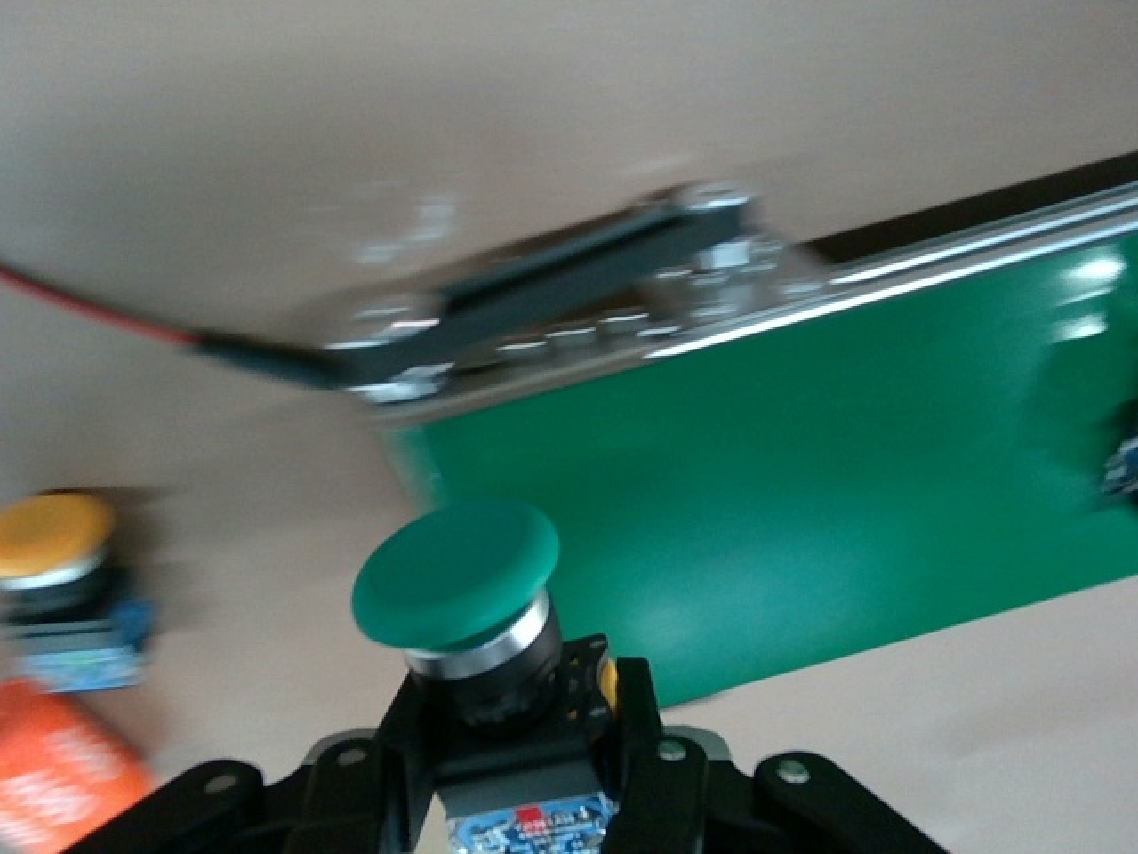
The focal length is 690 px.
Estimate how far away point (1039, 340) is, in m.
0.20
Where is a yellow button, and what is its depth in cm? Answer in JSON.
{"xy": [48, 532], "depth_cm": 24.3}
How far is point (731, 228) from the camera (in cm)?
20.2
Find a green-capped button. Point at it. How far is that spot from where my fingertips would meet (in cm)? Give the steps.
Where the fingertips would meet: at (531, 695), depth ≈ 16.4 cm
Green-capped button: at (468, 564), depth ≈ 12.0 cm
Ahead = object depth − fingertip depth = 12.0 − 16.4 = -4.4 cm
Right of the fingertips ≈ -0.8 cm
Down from the fingertips ≈ -4.0 cm
Distance = √(ahead² + right² + down²) = √((-4.4)² + (-0.8)² + (-4.0)²) = 6.0 cm
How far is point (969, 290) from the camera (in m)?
0.19
